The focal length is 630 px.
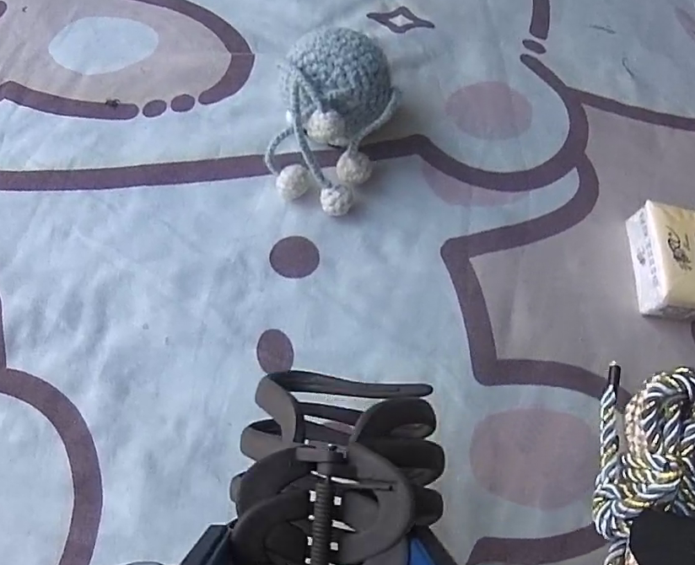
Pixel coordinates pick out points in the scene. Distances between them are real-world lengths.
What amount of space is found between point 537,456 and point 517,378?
1.40 inches

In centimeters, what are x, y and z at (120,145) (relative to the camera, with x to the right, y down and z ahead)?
(-10.9, -7.0, 28.9)

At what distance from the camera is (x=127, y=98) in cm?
30.1

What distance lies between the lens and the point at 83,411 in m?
0.237

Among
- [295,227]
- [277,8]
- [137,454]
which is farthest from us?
[277,8]

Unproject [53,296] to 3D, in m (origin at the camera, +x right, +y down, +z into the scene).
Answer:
(-0.128, 0.002, 0.255)

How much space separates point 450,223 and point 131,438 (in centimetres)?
17.2

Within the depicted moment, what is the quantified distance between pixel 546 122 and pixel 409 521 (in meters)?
0.265

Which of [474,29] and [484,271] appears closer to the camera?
[484,271]

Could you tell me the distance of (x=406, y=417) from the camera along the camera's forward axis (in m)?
0.157

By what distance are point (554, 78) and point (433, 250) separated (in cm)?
15.1

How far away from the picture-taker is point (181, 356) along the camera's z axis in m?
0.252

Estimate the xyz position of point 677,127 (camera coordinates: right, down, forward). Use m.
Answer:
(0.209, -0.107, 0.356)

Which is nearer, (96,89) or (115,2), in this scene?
(96,89)

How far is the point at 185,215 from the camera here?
278 mm

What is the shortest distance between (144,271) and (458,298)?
138mm

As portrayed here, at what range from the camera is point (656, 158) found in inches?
13.38

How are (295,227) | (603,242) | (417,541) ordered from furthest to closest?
1. (603,242)
2. (295,227)
3. (417,541)

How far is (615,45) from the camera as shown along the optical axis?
37.7 cm

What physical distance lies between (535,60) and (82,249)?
0.896ft

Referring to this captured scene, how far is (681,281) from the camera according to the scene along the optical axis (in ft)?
0.909

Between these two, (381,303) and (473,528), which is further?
(381,303)

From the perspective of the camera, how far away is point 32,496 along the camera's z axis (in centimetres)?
22.1
